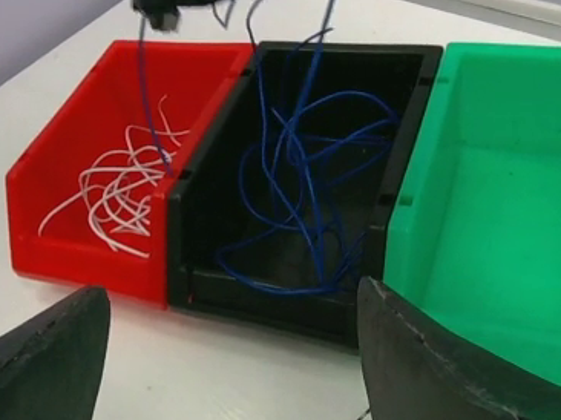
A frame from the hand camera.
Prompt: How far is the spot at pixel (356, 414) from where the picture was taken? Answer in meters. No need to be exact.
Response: around 0.30 meters

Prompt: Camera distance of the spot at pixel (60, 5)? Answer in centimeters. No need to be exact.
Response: around 63 centimeters

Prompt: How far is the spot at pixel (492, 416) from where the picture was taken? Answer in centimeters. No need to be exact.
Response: around 7 centimeters

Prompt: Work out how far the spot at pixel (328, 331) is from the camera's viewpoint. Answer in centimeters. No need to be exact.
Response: around 30 centimeters

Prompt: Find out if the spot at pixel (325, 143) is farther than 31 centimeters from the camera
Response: yes

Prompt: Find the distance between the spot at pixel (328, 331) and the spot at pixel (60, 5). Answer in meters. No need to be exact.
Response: around 0.50 meters

